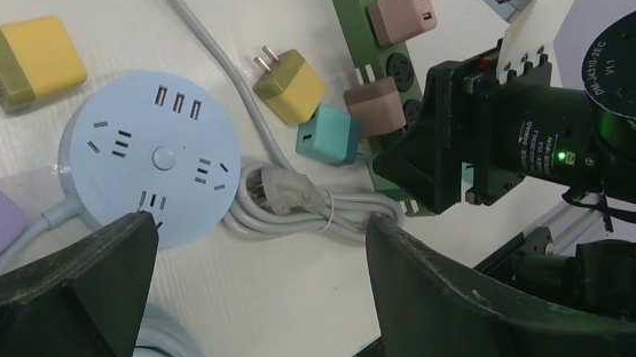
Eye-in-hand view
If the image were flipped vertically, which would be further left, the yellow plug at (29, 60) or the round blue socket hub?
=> The yellow plug.
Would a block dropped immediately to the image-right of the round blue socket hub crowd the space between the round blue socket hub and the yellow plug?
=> No.
